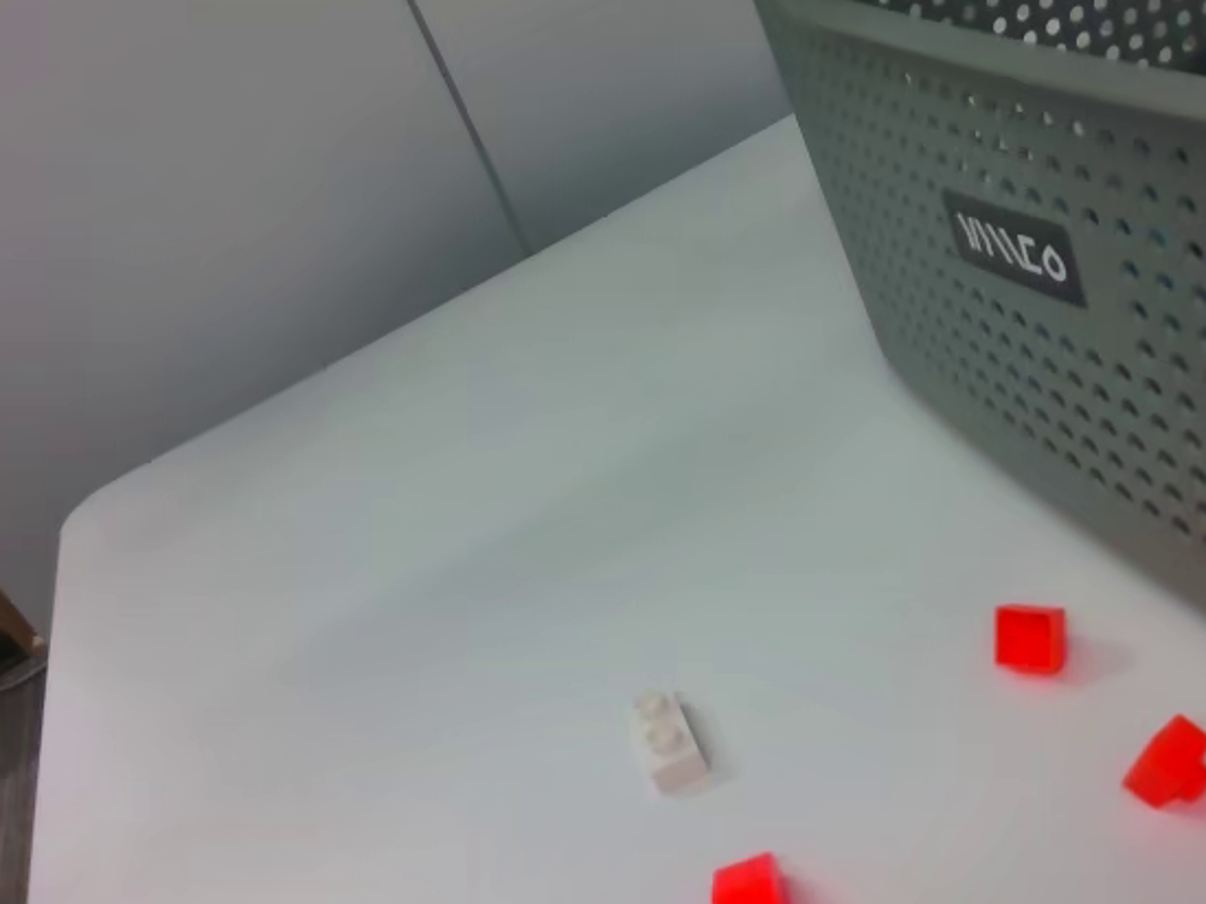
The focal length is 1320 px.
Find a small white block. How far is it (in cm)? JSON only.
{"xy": [667, 753], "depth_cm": 38.4}
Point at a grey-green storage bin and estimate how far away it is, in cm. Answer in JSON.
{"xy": [1053, 123], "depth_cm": 27.9}
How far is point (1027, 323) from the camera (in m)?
0.342
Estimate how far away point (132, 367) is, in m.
0.787
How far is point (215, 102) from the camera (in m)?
0.722
